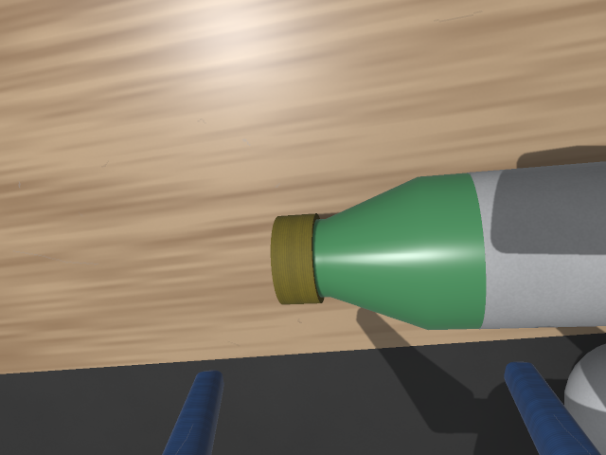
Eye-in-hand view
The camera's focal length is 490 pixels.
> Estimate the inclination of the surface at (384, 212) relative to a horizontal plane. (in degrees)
58°.
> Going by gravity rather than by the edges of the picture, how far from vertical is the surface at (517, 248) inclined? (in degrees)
73°.
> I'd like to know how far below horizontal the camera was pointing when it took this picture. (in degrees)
72°.
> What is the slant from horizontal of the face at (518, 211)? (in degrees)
42°.
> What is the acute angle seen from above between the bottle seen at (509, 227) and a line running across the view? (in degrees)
6°.
